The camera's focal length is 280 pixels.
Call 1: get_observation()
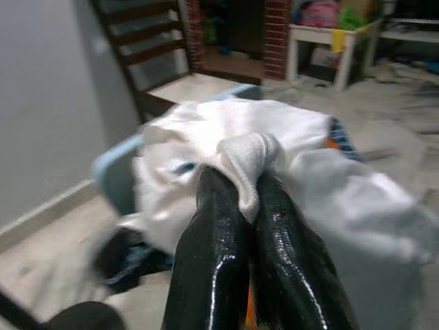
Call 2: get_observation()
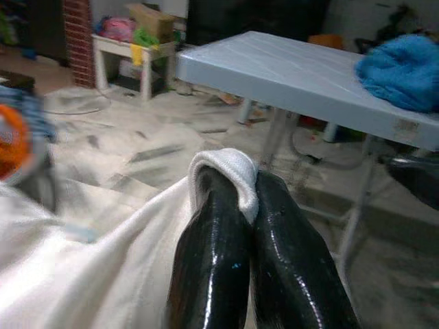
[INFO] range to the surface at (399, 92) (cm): 48.1
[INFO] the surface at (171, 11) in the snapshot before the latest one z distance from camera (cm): 116.8
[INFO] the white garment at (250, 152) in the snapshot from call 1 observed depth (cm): 8.0
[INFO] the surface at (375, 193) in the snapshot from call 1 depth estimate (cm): 17.7
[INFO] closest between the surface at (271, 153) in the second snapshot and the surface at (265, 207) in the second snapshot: surface at (265, 207) in the second snapshot
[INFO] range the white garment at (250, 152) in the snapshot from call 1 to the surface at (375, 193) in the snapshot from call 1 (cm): 13.4
